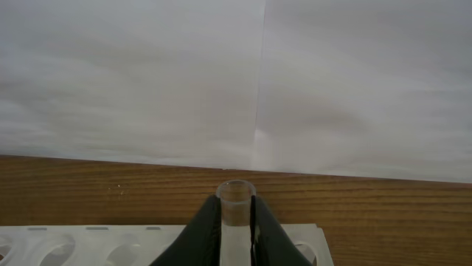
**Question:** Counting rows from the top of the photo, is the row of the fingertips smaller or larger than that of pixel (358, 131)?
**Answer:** larger

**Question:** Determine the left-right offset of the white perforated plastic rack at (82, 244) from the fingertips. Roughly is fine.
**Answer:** left 0.07 m

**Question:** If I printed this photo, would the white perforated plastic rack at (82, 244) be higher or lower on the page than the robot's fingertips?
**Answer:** lower

